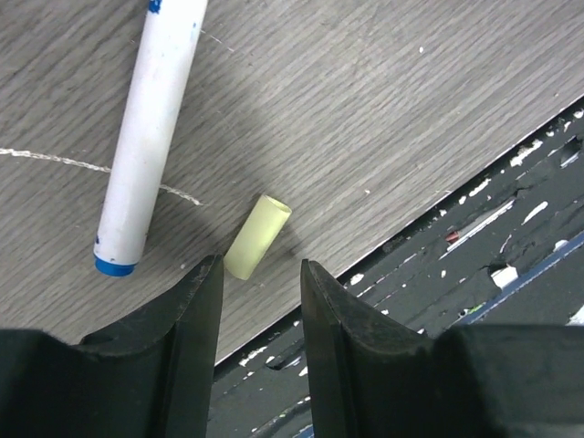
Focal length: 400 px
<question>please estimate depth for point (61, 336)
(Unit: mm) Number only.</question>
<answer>142</answer>
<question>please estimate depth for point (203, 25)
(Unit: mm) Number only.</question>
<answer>117</answer>
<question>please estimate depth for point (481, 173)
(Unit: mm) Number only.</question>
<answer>171</answer>
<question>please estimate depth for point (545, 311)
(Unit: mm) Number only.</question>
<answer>206</answer>
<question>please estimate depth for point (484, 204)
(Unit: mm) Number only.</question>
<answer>174</answer>
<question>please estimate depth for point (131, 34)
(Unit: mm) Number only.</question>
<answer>113</answer>
